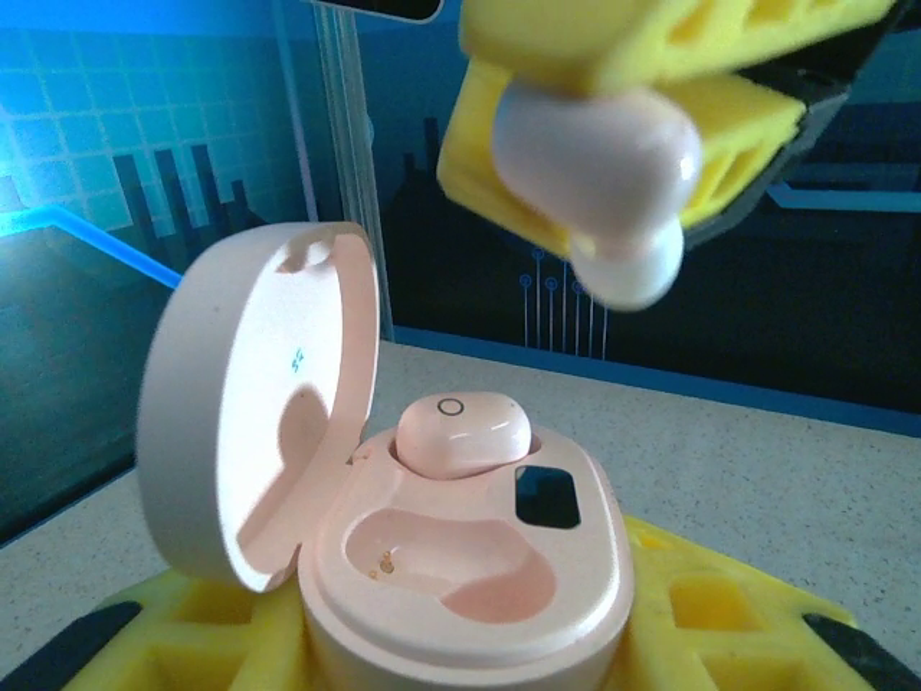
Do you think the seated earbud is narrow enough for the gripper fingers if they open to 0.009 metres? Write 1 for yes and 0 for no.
0
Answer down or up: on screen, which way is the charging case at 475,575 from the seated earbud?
Down
